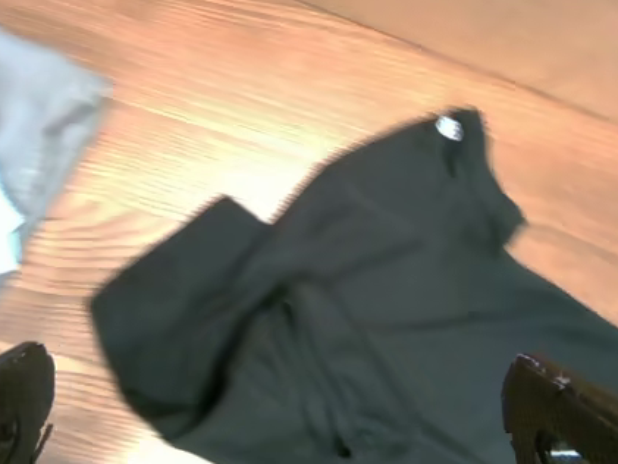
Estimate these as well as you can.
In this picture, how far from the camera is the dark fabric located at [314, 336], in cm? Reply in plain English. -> The camera sees the dark fabric located at [314, 336] at a depth of 40.5 centimeters.
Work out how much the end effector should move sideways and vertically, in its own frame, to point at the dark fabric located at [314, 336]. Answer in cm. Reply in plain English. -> To center the dark fabric located at [314, 336] on the tool axis, the gripper moves 2.7 centimeters right and 21.0 centimeters down.
